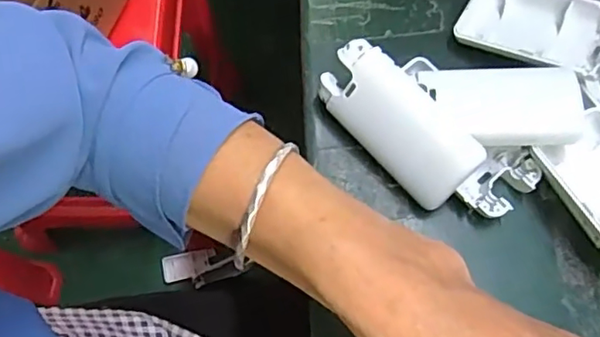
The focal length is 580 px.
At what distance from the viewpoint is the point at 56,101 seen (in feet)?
0.753

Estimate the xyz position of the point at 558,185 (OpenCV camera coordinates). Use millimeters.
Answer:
(130, 8, 295)

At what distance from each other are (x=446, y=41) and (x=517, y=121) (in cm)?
7.8

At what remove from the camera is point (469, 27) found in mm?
339

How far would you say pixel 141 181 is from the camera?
251 mm

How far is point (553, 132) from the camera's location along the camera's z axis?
0.952 feet

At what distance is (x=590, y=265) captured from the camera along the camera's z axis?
0.981 feet

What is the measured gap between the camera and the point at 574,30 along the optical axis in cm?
32.4

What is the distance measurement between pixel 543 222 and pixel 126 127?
219 millimetres

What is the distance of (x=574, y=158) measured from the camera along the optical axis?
297 mm

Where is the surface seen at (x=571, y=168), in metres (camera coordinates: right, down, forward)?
(0.136, 0.000, 0.295)

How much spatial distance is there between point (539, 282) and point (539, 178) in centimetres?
5.4

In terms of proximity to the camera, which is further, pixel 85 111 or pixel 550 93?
pixel 550 93

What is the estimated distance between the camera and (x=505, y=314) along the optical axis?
212 millimetres

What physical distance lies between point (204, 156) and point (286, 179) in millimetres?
37

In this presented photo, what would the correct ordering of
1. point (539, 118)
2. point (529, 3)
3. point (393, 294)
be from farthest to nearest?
point (529, 3) > point (539, 118) > point (393, 294)

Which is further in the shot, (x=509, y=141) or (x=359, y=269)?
(x=509, y=141)

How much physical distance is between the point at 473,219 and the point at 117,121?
0.191 meters

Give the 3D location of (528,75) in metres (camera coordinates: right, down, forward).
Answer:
(0.118, -0.048, 0.304)

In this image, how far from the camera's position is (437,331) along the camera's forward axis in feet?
0.650

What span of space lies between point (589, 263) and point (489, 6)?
0.507 feet

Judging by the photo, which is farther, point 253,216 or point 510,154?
point 510,154

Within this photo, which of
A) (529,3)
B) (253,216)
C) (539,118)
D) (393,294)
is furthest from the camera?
(529,3)
